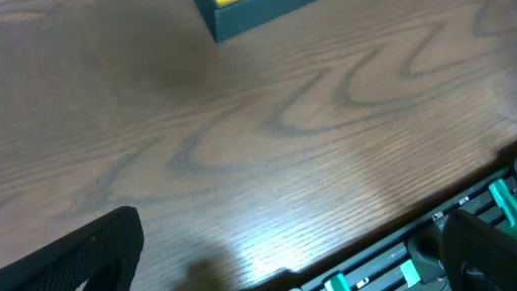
The sideways and vertical offset from the gripper's axis to the dark teal matte cardboard box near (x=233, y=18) is six centimetres left and zero centimetres up.
Along where the gripper points, the separation between its tips and the dark teal matte cardboard box is thirty centimetres.
